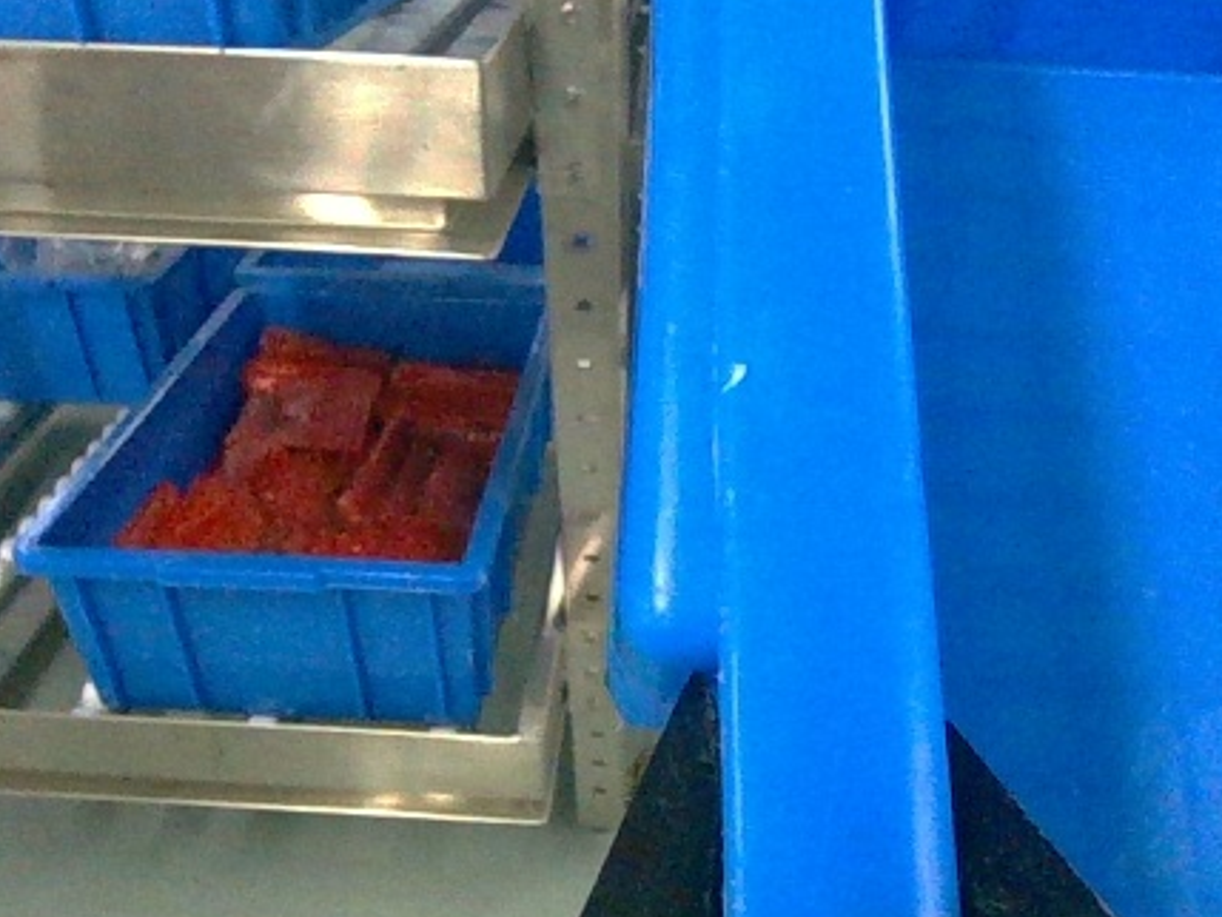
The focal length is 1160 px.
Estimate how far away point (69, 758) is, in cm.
92.2
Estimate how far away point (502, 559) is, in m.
0.92
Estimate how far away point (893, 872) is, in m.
0.07
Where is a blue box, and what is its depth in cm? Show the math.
Pixel: (178, 630)
Opposite edges: (78, 478), (531, 499)
Size in the image = sqrt((531 - 78)**2 + (499 - 478)**2) = 453 px
Actual size ~ 36.5 cm
Depth = focal length * actual size / size in the image = 1160 * 36.5 / 453 = 93.5 cm
